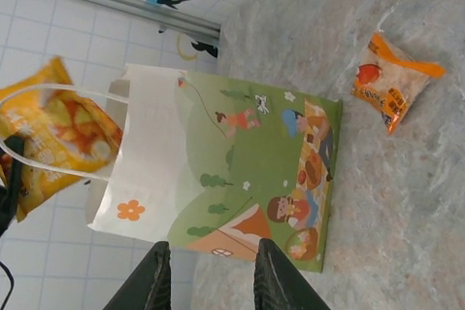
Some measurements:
[request] If an object sitting exactly at the photo's centre swapped places with the yellow-orange snack packet @ (390, 79), which way would the yellow-orange snack packet @ (390, 79) move, right or left?
[reply] Left
[request] Measuring sideways from the yellow-orange snack packet @ (390, 79), which edge of the frame, left or right, could a ruler reach only in the longest distance?
[reply] Left
